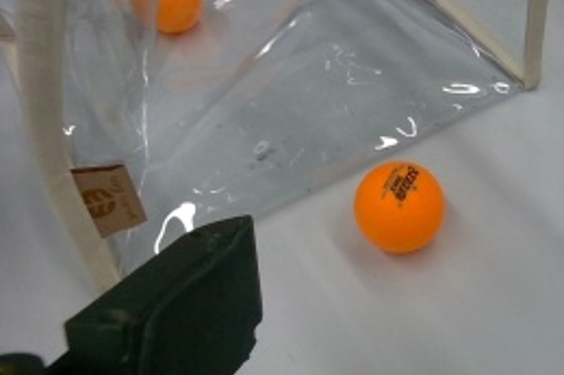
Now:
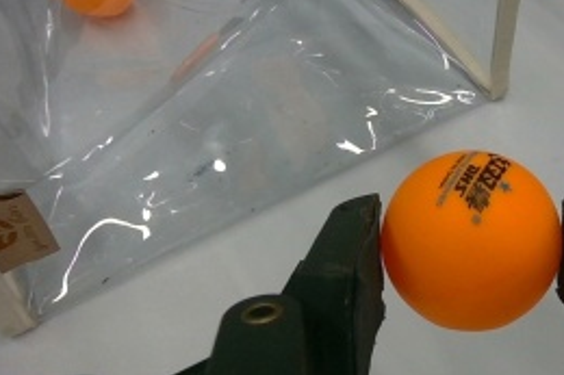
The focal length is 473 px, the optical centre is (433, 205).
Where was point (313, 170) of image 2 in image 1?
[361, 155]
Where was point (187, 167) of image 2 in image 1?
[249, 155]
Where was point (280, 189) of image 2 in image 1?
[333, 172]
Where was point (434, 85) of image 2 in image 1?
[471, 79]
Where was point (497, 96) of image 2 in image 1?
[531, 86]
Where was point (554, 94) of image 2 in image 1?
out of view
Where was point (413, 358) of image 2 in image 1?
[459, 319]
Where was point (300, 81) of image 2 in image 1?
[347, 79]
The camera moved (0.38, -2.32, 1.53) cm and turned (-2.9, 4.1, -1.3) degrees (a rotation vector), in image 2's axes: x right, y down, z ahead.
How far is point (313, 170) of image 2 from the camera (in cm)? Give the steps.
Match in image 1: (361, 155)
Lens distortion: small
Without the rotation = (361, 155) rotated by (2.9, -4.1, 1.3) degrees = (327, 128)
Parallax in y = 128 − 170 = -42 px
Pixels from centre = 128 − 205 = -77 px
Depth = (focal length × move down − pixels from centre × move ahead) ÷ parallax = (473 × (-2.32) − (-77) × 1.53) ÷ (-42) = (-1097.36 − (-117.81)) ÷ (-42) = -979.55 ÷ (-42) = 23.3 cm
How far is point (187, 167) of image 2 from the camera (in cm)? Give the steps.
Match in image 1: (249, 155)
Lens distortion: small
Without the rotation = (249, 155) rotated by (2.9, -4.1, 1.3) degrees = (209, 124)
Parallax in y = 124 − 167 = -43 px
Pixels from centre = 124 − 205 = -81 px
Depth = (focal length × move down − pixels from centre × move ahead) ÷ parallax = (473 × (-2.32) − (-81) × 1.53) ÷ (-43) = (-1097.36 − (-123.93)) ÷ (-43) = -973.43 ÷ (-43) = 22.6 cm
